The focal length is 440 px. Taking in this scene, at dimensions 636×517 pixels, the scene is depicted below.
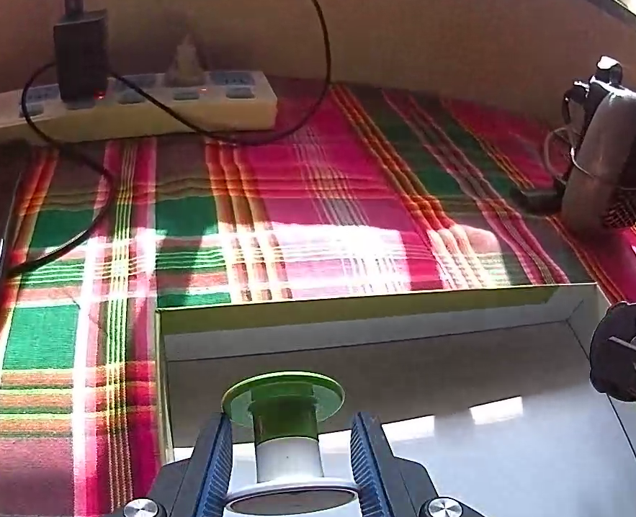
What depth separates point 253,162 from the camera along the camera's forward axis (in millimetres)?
308

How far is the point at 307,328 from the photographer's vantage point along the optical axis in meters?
0.188

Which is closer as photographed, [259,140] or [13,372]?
[13,372]

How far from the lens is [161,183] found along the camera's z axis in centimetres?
27.4

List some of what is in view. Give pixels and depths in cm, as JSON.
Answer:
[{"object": "dark portable speaker", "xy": [618, 146], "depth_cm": 27.6}]

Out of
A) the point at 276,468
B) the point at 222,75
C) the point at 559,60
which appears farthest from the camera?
the point at 559,60

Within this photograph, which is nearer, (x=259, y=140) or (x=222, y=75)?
(x=259, y=140)

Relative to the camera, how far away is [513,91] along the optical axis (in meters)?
0.514

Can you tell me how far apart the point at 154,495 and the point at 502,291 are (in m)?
0.184

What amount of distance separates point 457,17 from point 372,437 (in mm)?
480

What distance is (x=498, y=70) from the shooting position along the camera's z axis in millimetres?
489

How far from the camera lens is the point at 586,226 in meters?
0.322

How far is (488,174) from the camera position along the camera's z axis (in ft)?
1.242

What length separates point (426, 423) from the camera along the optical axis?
0.598ft

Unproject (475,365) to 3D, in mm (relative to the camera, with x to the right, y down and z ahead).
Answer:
(80, 52, 211)

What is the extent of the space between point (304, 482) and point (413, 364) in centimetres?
12.2

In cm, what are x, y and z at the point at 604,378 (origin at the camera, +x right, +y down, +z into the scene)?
(12.5, 4.7, 15.8)
